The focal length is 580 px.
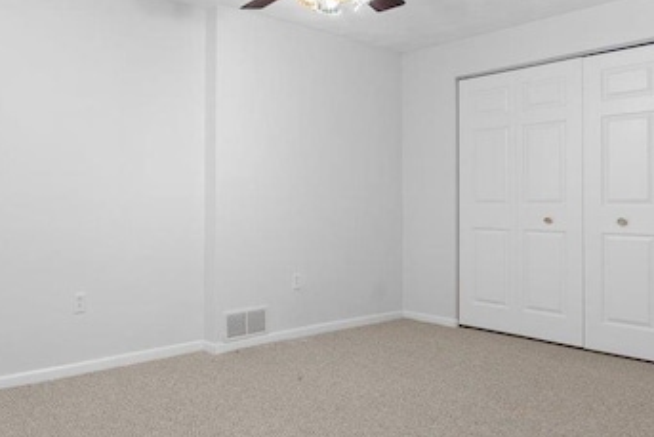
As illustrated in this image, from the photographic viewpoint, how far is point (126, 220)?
3.68m

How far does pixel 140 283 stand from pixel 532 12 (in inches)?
136

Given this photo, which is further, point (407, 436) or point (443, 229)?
point (443, 229)

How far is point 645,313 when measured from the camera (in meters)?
4.51

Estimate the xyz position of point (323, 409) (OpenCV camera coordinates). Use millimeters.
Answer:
(-40, 984, 3110)

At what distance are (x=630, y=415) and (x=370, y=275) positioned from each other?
236 cm

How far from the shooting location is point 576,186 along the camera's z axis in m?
4.77

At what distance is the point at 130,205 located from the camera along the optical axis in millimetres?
3702

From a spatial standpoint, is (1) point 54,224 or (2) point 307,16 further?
(2) point 307,16

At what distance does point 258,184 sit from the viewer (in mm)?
4384

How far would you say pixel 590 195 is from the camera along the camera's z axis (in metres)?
4.71

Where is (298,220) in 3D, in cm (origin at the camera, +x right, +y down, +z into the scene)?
(-25, 1, 470)

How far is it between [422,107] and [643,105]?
1.71m

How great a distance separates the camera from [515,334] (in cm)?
509

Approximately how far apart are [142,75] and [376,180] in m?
2.44

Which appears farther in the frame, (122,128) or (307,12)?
(307,12)

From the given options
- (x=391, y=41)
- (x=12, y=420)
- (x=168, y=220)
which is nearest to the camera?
(x=12, y=420)

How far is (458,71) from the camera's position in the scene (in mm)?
5302

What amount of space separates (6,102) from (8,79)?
0.13m

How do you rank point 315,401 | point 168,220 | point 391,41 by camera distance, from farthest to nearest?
point 391,41 → point 168,220 → point 315,401

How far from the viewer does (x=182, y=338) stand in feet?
13.3

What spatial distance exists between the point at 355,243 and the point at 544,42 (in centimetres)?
212

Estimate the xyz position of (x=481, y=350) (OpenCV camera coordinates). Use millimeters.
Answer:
(1075, 949, 4577)
